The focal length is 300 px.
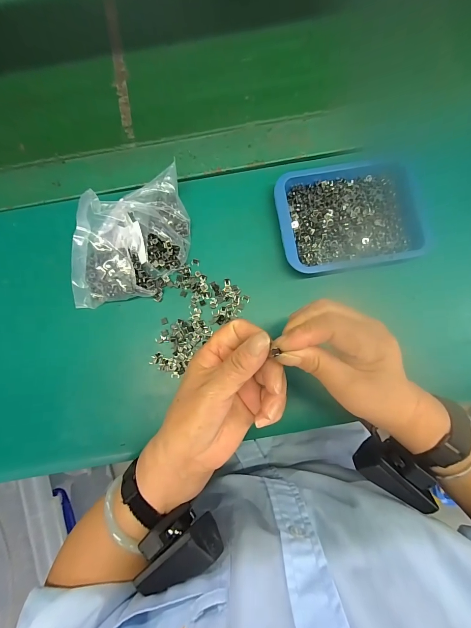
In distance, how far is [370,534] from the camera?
0.227m

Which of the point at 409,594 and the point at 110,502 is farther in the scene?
the point at 110,502

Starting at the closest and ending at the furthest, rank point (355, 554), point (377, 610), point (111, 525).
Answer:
point (377, 610)
point (355, 554)
point (111, 525)

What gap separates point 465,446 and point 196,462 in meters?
0.216

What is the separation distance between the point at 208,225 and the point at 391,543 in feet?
1.094

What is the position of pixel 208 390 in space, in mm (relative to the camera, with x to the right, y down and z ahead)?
(-19, 54, 214)

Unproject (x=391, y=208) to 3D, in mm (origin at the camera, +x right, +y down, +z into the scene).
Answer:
(178, -119, 340)

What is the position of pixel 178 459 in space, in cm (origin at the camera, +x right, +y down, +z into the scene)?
(-4.2, 10.8, 22.2)

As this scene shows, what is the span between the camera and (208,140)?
1.202ft

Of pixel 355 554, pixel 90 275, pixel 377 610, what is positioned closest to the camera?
pixel 377 610

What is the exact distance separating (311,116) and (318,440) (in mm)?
421

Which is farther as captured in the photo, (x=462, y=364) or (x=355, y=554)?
(x=462, y=364)

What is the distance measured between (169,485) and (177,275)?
207 millimetres

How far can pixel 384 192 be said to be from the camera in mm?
344

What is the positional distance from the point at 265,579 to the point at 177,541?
6.5 centimetres

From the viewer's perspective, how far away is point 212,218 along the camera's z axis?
0.350 m

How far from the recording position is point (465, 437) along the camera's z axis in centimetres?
24.2

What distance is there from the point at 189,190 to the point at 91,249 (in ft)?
0.428

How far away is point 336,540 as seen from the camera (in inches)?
8.95

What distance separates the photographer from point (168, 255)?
332 millimetres

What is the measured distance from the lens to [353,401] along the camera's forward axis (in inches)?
8.67

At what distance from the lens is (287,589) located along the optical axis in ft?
0.597
